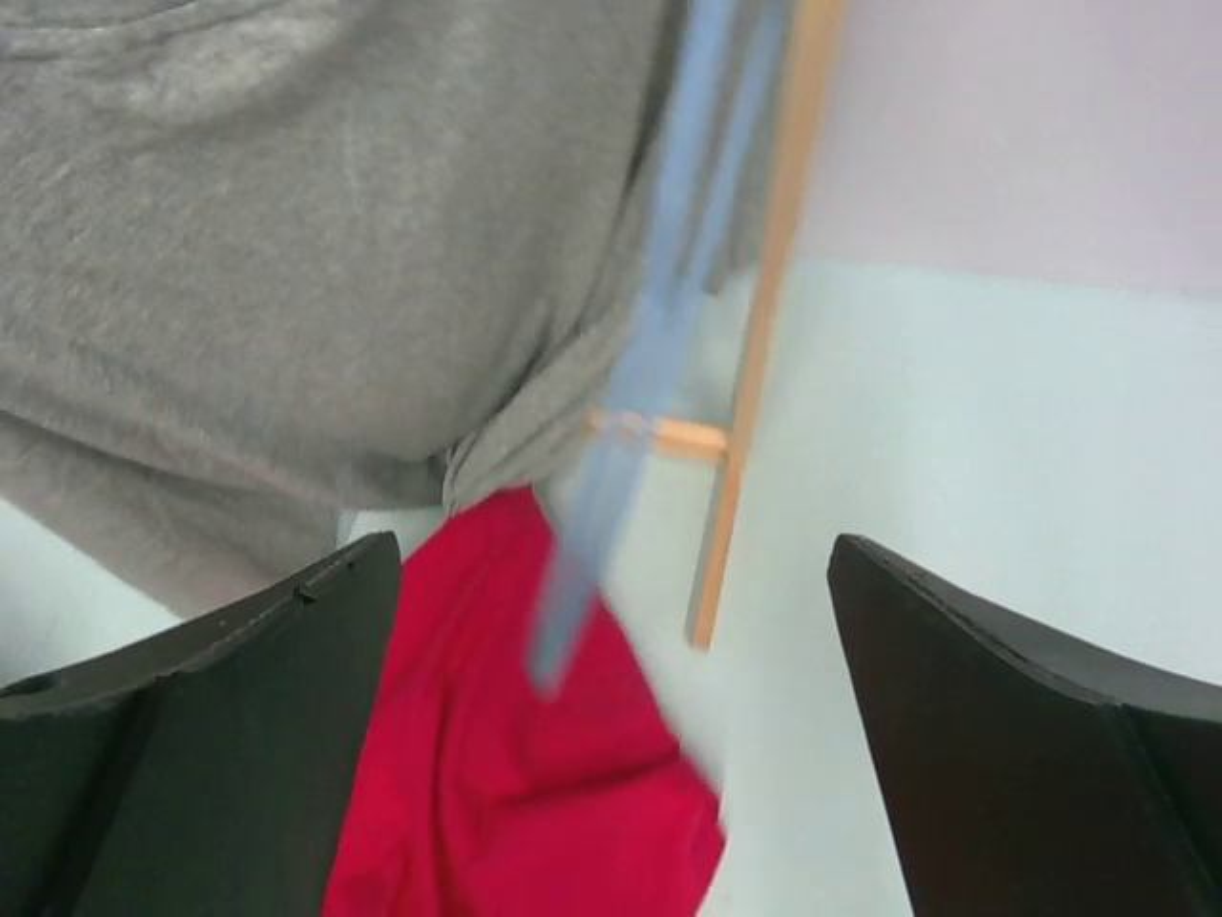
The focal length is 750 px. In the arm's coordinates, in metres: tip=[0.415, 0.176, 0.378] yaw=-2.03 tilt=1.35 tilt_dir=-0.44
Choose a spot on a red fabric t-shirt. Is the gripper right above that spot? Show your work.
Red fabric t-shirt: at (506, 801)
Spot straight below the gripper: (663, 735)
Gap right in the image ≈ -0.091 m
Gap up in the image ≈ -0.036 m
Image right, in the arm's axes = (cos(yaw), sin(yaw)) = (cos(-2.03), sin(-2.03)) = (-0.443, -0.896)
Image up, in the arm's axes = (-sin(yaw), cos(yaw)) = (0.896, -0.443)
Move = gap right × image right + gap up × image up = -0.091 × (-0.443, -0.896) + (-0.036) × (0.896, -0.443) = (0.008, 0.097) m
Target = tip + move = (0.415, 0.176) + (0.008, 0.097) = (0.423, 0.273) m
Distance to move = √(0.008² + 0.097²) = 0.097 m
Lined up (within 0.02 m)? 0.097 ≥ 0.02, so no
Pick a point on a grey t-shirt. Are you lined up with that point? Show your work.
Grey t-shirt: at (319, 239)
Spot straight below the gripper: (663, 735)
Gap right in the image ≈ -0.132 m
Gap up in the image ≈ 0.170 m
Image right, in the arm's axes = (cos(yaw), sin(yaw)) = (cos(-2.03), sin(-2.03)) = (-0.443, -0.896)
Image up, in the arm's axes = (-sin(yaw), cos(yaw)) = (0.896, -0.443)
Move = gap right × image right + gap up × image up = -0.132 × (-0.443, -0.896) + 0.170 × (0.896, -0.443) = (0.211, 0.043) m
Target = tip + move = (0.415, 0.176) + (0.211, 0.043) = (0.626, 0.219) m
Distance to move = √(0.211² + 0.043²) = 0.215 m
Lined up (within 0.02 m)? 0.215 ≥ 0.02, so no
